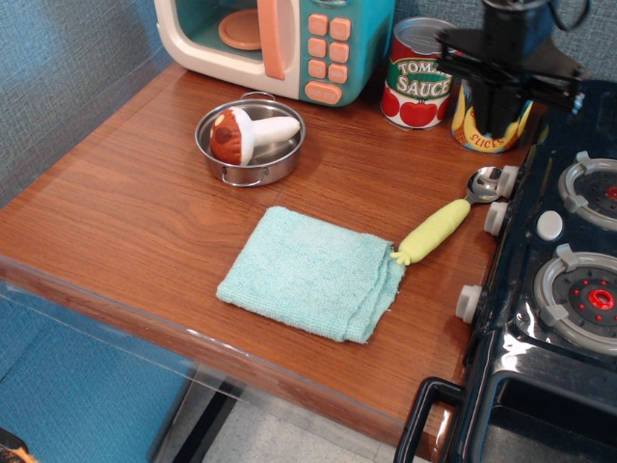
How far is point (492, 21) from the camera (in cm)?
36.3
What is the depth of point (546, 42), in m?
0.384
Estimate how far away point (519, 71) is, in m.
0.388
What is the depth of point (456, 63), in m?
0.414
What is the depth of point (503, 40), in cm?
36.7
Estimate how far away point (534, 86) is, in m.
0.387
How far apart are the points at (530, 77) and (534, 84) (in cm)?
0.8
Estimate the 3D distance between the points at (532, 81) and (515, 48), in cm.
3.4
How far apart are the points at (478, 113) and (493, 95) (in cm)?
1.7
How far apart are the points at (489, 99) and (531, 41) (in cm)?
5.2
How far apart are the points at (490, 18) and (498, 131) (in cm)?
8.7
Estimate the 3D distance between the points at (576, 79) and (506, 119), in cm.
5.6
